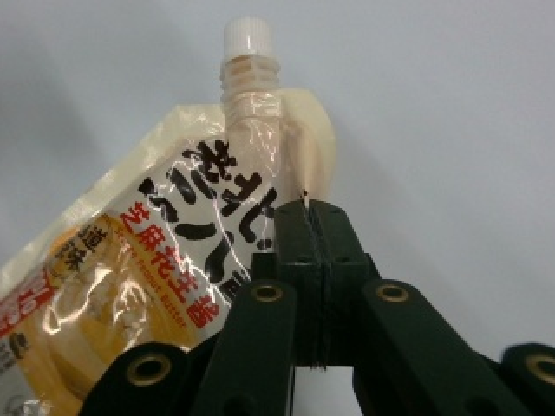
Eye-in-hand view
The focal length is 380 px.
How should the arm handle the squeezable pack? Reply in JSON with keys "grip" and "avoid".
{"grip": "close gently on the flat sealed edge or the firm neck under the top", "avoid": "squeezing the soft body hard, which could burst it or push the contents out"}

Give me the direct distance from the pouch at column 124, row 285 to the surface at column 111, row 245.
Roughly 0.016 m

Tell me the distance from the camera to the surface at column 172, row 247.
Roughly 0.098 m

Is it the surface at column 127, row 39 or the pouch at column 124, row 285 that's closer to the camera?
The pouch at column 124, row 285

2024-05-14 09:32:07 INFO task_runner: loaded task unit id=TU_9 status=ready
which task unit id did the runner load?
The runner loaded task unit TU_9.

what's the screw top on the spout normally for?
It seals the spout so the contents stay in until someone wants to squeeze them out.

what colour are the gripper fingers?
They're a very dark green, close to black.

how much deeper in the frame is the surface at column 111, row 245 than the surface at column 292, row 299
Roughly 0.035 m

